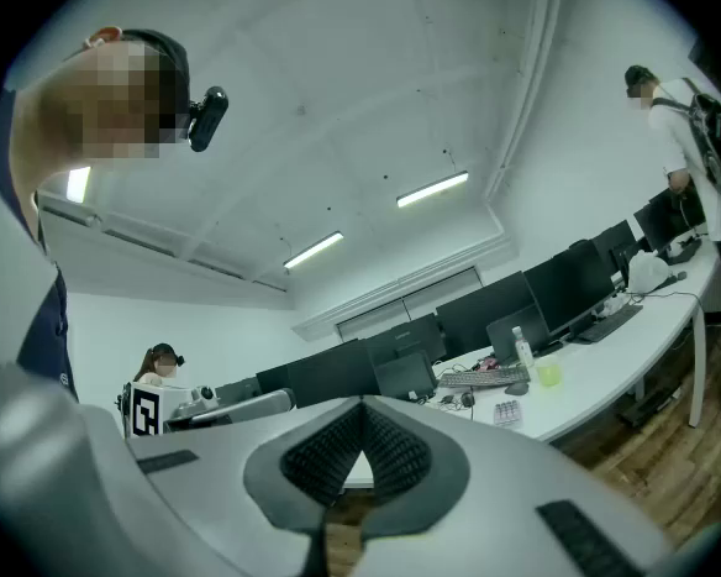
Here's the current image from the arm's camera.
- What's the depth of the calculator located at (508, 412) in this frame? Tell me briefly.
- The calculator located at (508, 412) appears at a camera distance of 0.41 metres.
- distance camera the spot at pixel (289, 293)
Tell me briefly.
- In this image, the depth of the spot at pixel (289, 293) is roughly 4.54 metres.
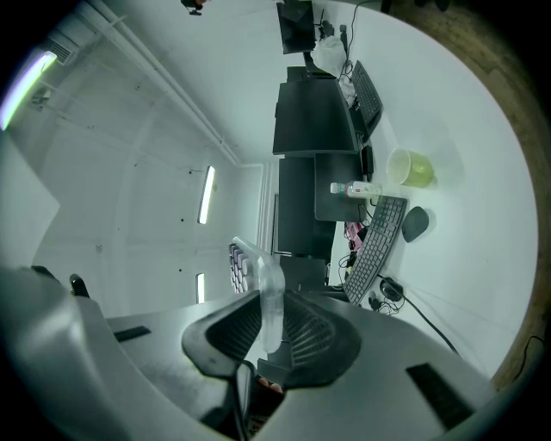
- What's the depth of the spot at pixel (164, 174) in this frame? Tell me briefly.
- The spot at pixel (164, 174) appears at a camera distance of 1.81 metres.
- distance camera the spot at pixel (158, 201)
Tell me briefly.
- In this image, the depth of the spot at pixel (158, 201) is roughly 1.80 metres.
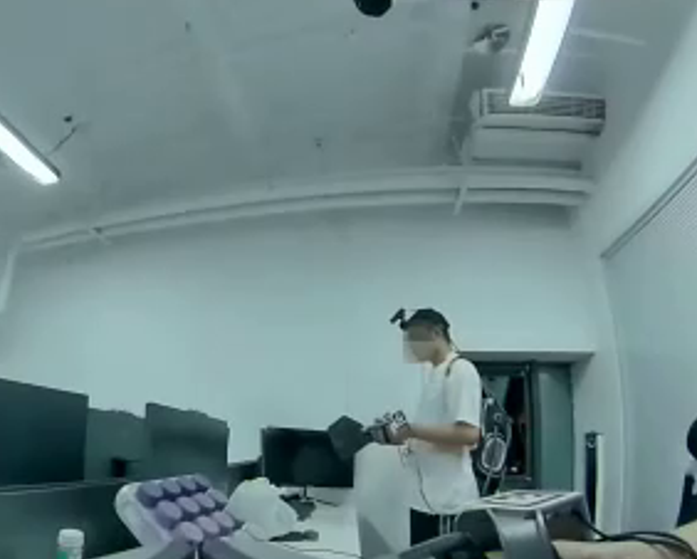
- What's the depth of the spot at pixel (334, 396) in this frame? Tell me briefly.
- The spot at pixel (334, 396) appears at a camera distance of 2.45 metres.
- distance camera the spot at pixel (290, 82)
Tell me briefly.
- In this image, the depth of the spot at pixel (290, 82) is roughly 2.58 metres.
